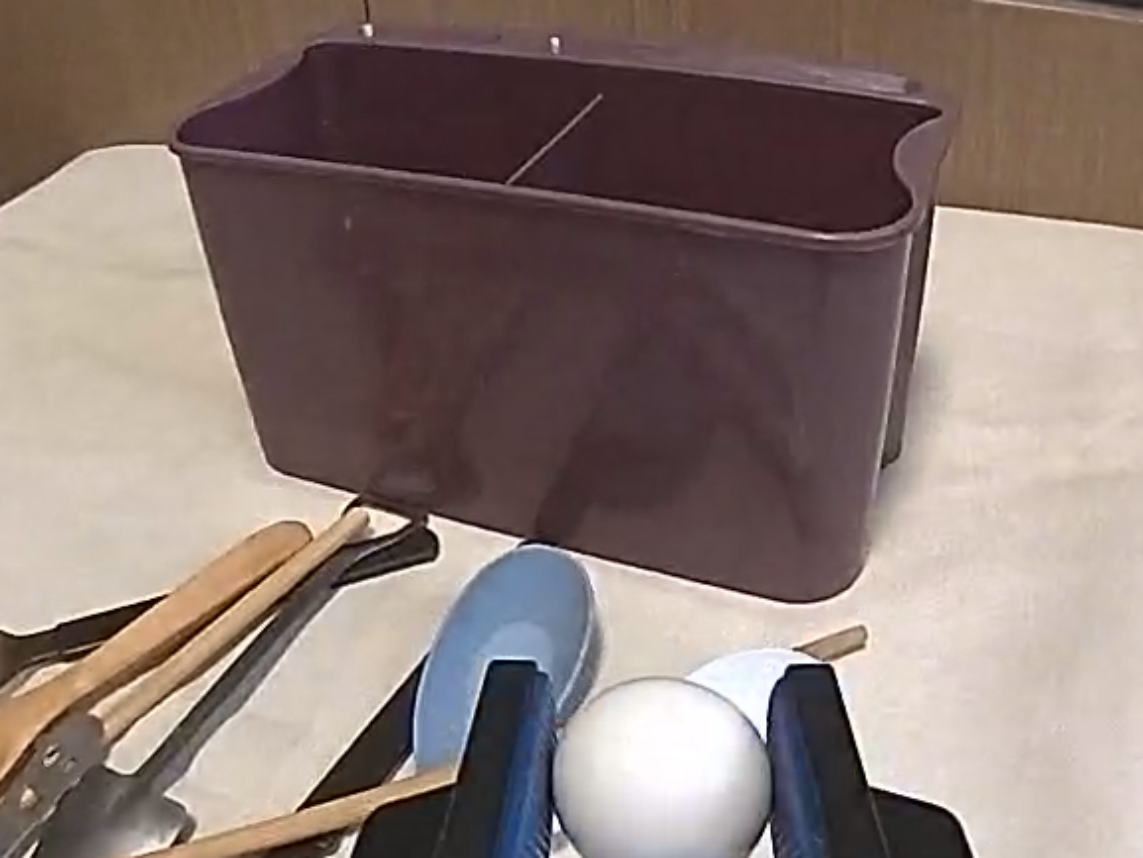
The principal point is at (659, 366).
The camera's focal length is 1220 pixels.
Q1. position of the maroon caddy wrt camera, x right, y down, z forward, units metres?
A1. (-0.020, 0.002, 0.280)

